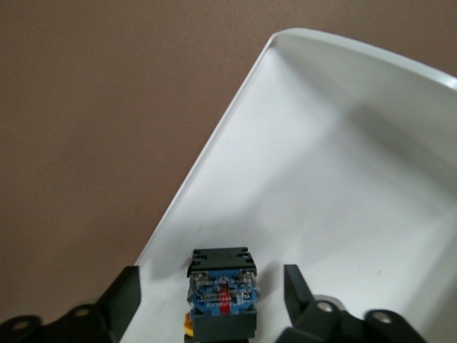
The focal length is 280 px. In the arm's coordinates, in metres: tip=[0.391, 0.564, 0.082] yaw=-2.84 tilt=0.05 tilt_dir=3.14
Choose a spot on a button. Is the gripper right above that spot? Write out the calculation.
Button: at (222, 293)
Going straight down, the gripper lands at: (211, 273)
Error right in the image ~ 0.005 m
Error up in the image ~ -0.001 m
Image right, in the arm's axes = (cos(yaw), sin(yaw)) = (cos(-2.84), sin(-2.84)) = (-0.955, -0.297)
Image up, in the arm's axes = (-sin(yaw), cos(yaw)) = (0.297, -0.955)
Move = error right * image right + error up * image up = 0.005 * (-0.955, -0.297) + (-0.001) * (0.297, -0.955) = (-0.005, -0.001) m
New position = tip + move = (0.391, 0.564) + (-0.005, -0.001) = (0.386, 0.563) m
Distance to move = sqrt((-0.005)**2 + (-0.001)**2) = 0.005 m
Lined up (within 0.02 m)? 0.005 < 0.02, so yes
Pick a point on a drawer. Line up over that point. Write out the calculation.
Drawer: at (343, 164)
Going straight down, the gripper lands at: (211, 273)
Error right in the image ~ 0.082 m
Error up in the image ~ 0.062 m
Image right, in the arm's axes = (cos(yaw), sin(yaw)) = (cos(-2.84), sin(-2.84)) = (-0.955, -0.297)
Image up, in the arm's axes = (-sin(yaw), cos(yaw)) = (0.297, -0.955)
Move = error right * image right + error up * image up = 0.082 * (-0.955, -0.297) + 0.062 * (0.297, -0.955) = (-0.060, -0.084) m
New position = tip + move = (0.391, 0.564) + (-0.060, -0.084) = (0.331, 0.480) m
Distance to move = sqrt((-0.060)**2 + (-0.084)**2) = 0.103 m
Lined up before moving (within 0.02 m)? 0.103 >= 0.02, so no
